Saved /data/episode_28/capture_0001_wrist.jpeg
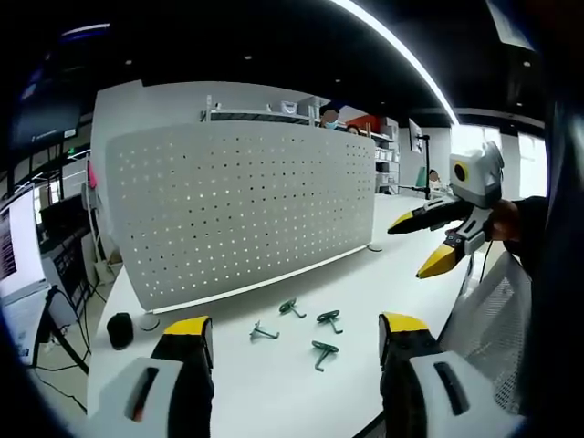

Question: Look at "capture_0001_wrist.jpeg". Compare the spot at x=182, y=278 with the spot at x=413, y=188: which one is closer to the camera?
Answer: The spot at x=182, y=278.

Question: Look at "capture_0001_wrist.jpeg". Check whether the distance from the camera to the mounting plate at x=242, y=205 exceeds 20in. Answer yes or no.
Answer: No.

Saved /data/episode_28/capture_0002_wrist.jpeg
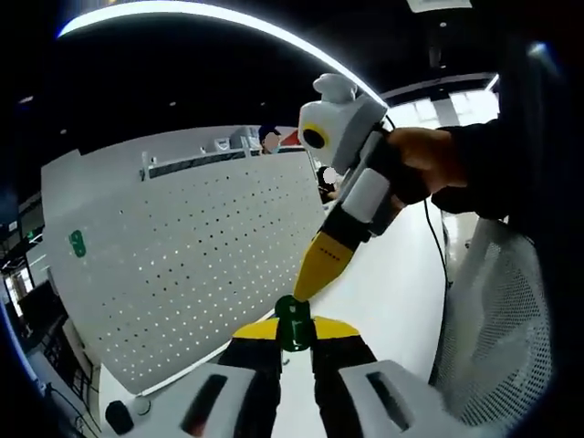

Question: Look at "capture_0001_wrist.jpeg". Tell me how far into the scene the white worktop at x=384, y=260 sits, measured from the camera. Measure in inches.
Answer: 21.1in.

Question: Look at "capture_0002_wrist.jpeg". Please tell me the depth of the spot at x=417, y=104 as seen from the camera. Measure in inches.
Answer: 153.0in.

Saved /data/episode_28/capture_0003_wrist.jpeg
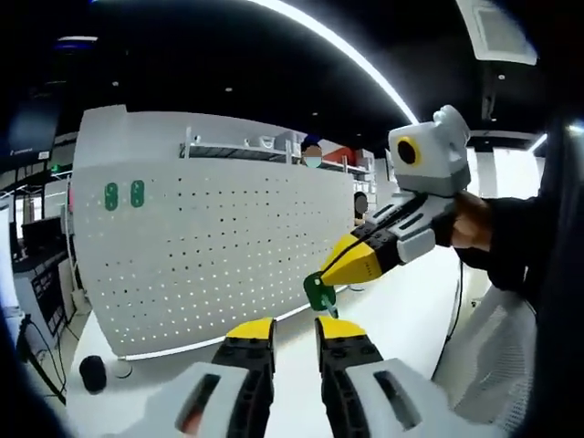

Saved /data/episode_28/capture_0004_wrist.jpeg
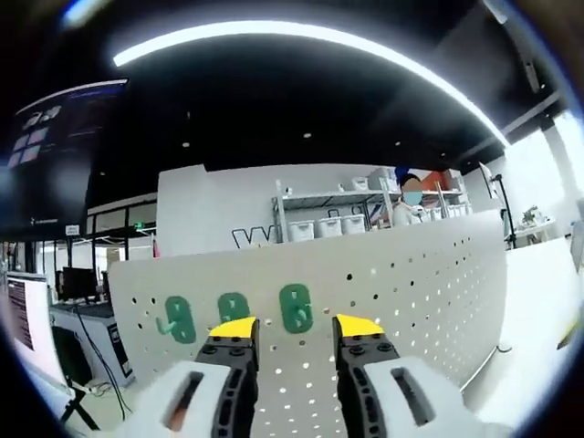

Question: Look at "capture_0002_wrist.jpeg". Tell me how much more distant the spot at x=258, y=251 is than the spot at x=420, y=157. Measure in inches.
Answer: 11.9in.

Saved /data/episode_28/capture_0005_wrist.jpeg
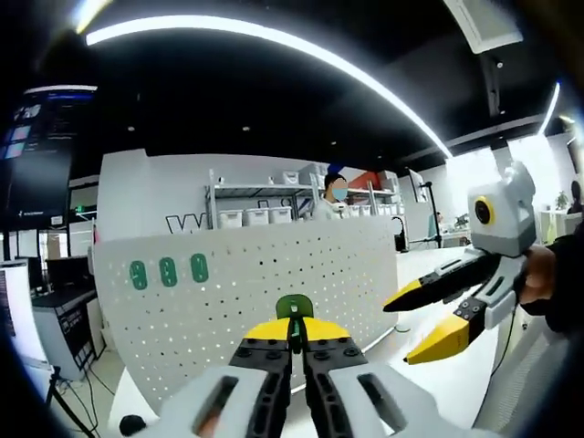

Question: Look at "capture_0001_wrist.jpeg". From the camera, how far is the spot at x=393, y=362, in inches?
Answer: 2.4in.

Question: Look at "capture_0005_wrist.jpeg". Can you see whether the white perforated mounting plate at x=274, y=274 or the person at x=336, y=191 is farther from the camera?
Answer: The person.

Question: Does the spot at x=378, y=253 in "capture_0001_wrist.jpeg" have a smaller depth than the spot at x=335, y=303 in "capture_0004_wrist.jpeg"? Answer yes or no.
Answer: No.

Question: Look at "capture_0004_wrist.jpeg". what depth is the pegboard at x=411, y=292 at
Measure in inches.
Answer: 6.9in.

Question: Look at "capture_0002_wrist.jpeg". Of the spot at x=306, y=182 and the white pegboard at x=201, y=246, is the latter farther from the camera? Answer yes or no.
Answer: No.

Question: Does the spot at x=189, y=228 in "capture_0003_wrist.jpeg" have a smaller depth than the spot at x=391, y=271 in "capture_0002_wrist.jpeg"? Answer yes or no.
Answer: Yes.

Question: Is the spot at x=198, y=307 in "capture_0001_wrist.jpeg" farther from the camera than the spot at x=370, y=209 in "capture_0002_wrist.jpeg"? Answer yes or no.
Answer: Yes.

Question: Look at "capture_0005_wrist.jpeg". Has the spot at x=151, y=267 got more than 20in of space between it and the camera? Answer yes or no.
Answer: No.

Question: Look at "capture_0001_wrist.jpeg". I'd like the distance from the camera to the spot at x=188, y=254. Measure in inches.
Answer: 13.4in.

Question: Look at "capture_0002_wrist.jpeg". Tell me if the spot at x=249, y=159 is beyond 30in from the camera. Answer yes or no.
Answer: No.

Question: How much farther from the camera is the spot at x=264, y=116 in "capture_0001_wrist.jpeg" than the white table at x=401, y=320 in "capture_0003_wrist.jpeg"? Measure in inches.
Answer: 76.6in.

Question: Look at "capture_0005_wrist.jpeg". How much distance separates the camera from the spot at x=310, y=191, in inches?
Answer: 118.3in.

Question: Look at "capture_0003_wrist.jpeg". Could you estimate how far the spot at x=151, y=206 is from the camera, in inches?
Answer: 10.1in.

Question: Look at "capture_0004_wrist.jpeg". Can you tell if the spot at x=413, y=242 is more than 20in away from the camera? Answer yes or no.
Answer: No.

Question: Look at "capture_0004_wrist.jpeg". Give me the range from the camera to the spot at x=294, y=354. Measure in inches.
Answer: 5.7in.

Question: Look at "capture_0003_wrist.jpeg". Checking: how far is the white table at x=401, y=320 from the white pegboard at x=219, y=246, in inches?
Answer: 17.5in.

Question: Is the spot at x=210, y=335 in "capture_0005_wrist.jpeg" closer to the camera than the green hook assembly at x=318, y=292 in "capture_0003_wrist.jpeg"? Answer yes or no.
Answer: No.

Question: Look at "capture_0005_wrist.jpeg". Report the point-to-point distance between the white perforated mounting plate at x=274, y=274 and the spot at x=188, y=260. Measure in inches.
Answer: 5.8in.

